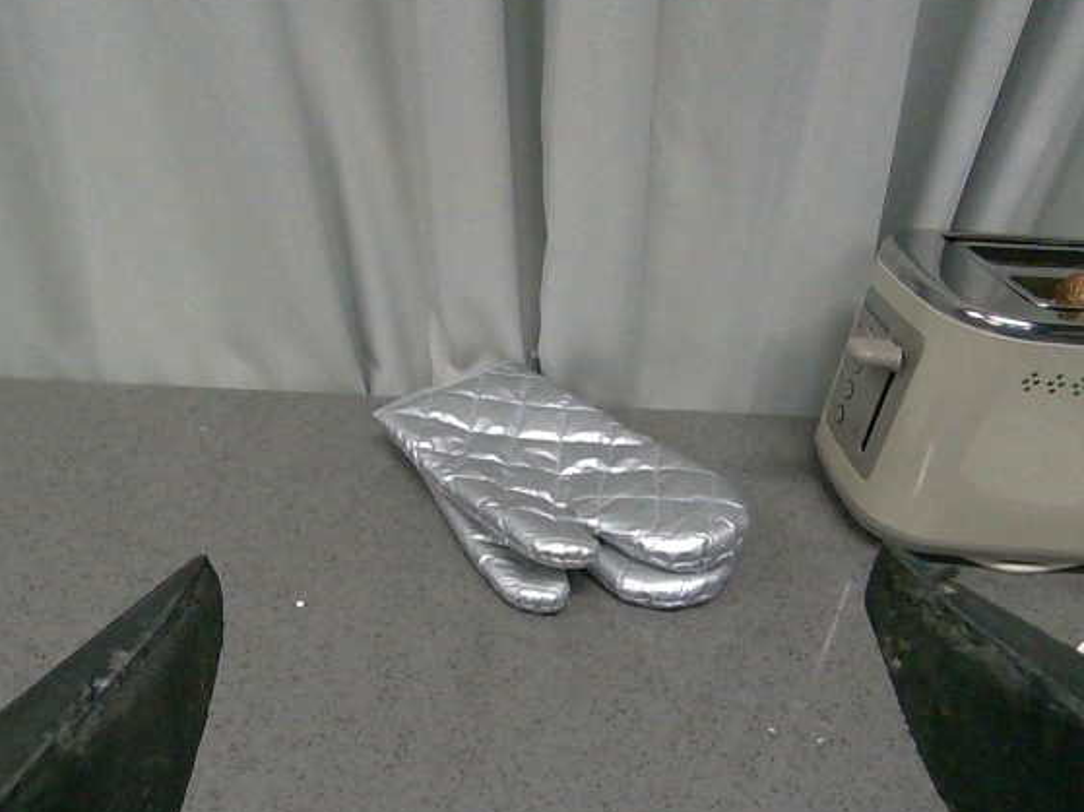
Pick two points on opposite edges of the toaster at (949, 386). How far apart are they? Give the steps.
True span ≈ 21.9 cm
Edge pixels: (949, 235), (949, 553)
Span in the image = 553 - 235 = 318 px
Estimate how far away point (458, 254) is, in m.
0.623
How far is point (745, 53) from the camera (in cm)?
53.9
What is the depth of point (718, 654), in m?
0.462
